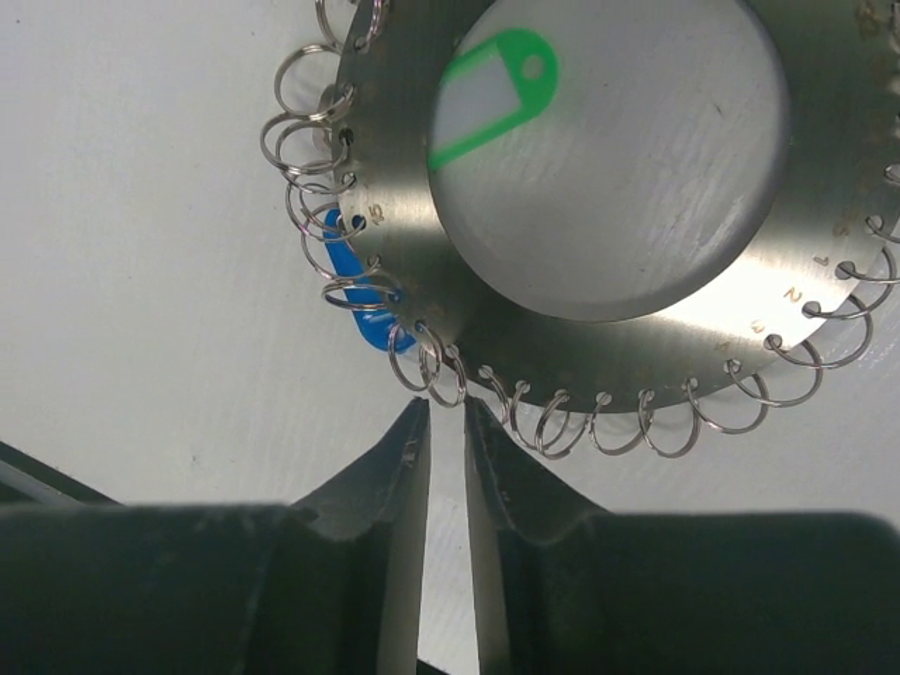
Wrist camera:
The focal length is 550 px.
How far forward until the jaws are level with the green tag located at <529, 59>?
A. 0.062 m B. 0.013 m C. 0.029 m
A. 0.062 m
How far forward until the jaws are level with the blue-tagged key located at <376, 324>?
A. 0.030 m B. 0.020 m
A. 0.030 m
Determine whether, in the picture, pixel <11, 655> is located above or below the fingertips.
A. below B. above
A. below
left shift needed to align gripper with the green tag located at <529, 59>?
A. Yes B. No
B. No
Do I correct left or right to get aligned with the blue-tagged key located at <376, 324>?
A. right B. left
B. left
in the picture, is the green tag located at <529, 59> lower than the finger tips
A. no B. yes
A. no
